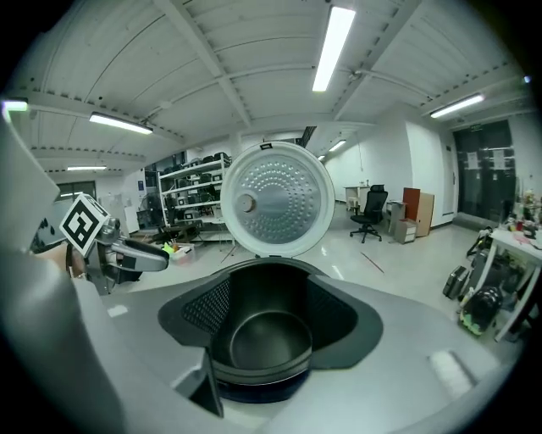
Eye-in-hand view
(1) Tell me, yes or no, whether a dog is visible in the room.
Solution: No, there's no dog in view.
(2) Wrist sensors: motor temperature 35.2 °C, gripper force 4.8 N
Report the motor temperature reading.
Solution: The motor temperature is 35.2 °C.
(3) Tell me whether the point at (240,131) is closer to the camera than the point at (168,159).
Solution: yep
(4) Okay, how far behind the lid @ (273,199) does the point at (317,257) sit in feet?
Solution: Roughly 5.3 feet.
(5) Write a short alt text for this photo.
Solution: A fisheye view of an open, empty cooker in a bright workshop with shelves and an office chair.
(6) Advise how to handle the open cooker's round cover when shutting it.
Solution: Push it down gently until closed.
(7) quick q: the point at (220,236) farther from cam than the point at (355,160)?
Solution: nope
